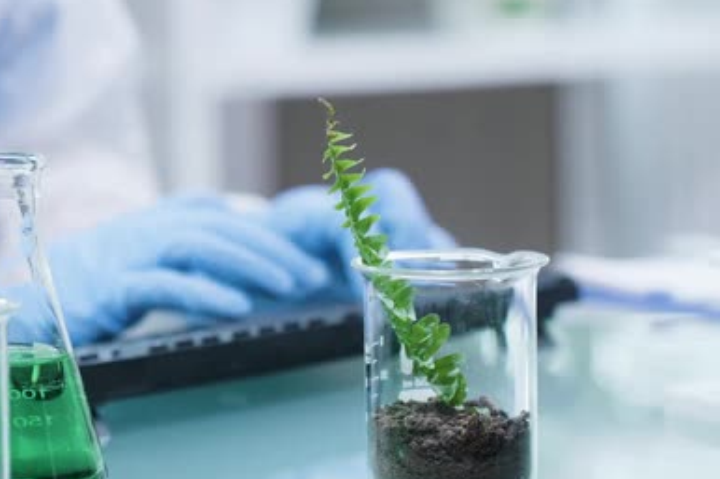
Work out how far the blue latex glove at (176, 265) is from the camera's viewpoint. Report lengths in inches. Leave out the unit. 46.6
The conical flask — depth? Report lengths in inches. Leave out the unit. 35.7
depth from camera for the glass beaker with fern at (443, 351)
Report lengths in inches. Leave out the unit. 36.9
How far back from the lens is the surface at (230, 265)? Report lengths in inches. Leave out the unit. 46.2
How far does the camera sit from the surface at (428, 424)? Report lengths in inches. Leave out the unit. 36.2
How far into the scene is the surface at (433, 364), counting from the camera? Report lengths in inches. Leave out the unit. 36.5
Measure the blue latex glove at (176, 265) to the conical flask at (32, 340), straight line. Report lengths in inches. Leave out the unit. 11.1
